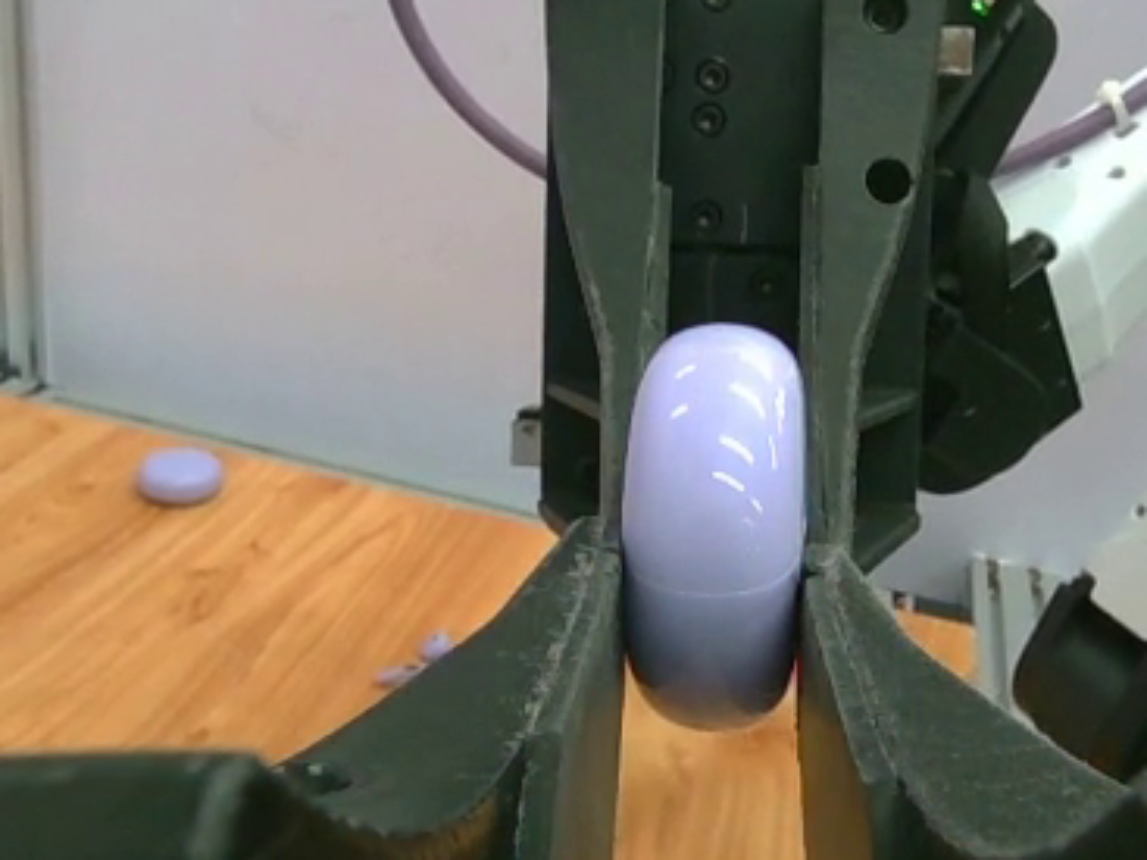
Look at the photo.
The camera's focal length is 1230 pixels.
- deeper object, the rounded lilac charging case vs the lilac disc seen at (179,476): lilac disc
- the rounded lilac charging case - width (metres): 0.019
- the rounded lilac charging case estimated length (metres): 0.045
